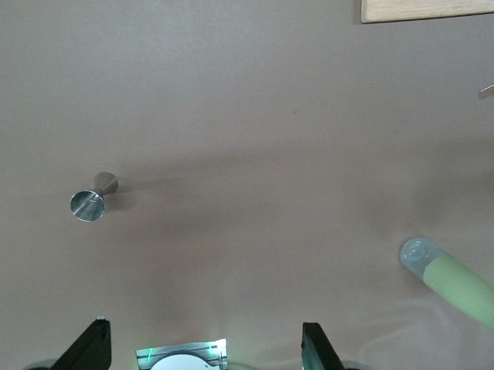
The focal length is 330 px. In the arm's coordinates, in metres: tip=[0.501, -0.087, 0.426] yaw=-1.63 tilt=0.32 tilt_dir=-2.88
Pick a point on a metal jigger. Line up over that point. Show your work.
Metal jigger: at (87, 204)
Going straight down, the gripper lands at: (196, 147)
Error right in the picture ~ -0.160 m
Error up in the picture ~ -0.053 m
Picture right, in the arm's axes = (cos(yaw), sin(yaw)) = (cos(-1.63), sin(-1.63)) = (-0.059, -0.998)
Picture up, in the arm's axes = (-sin(yaw), cos(yaw)) = (0.998, -0.059)
Move = error right * picture right + error up * picture up = -0.160 * (-0.059, -0.998) + (-0.053) * (0.998, -0.059) = (-0.043, 0.163) m
New position = tip + move = (0.501, -0.087) + (-0.043, 0.163) = (0.458, 0.076) m
Length of the move = sqrt((-0.043)**2 + 0.163**2) = 0.169 m
Lined up before moving (within 0.02 m)? 0.169 >= 0.02, so no
